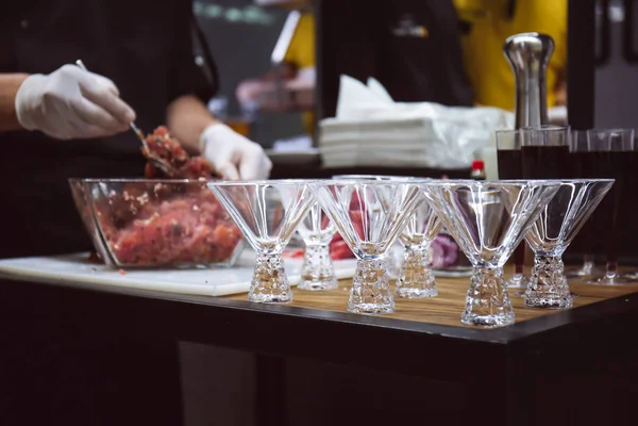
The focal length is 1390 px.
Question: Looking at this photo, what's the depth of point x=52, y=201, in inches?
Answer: 77.6 inches

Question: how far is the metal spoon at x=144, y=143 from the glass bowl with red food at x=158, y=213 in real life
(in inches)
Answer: 4.4 inches

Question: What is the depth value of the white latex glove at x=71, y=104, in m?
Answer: 1.756 meters

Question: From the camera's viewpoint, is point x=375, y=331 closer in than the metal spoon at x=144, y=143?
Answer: yes

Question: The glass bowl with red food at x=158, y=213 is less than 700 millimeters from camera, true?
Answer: no

